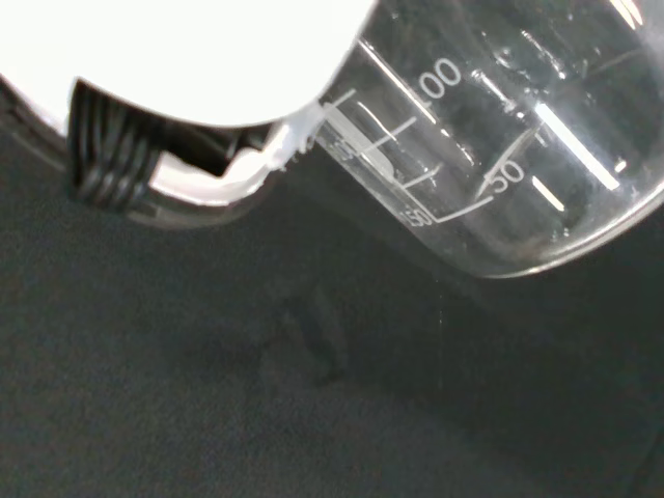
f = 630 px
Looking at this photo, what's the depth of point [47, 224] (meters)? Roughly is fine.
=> 0.25 meters from the camera.
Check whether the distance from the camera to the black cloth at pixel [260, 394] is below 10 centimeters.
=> no
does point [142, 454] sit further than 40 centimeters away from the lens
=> no
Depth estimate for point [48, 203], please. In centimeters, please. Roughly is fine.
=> Maybe 25 centimeters.
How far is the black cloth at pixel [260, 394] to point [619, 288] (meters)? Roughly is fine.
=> I get 0.20 meters.
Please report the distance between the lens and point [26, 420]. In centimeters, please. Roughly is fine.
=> It's 26 centimeters away.
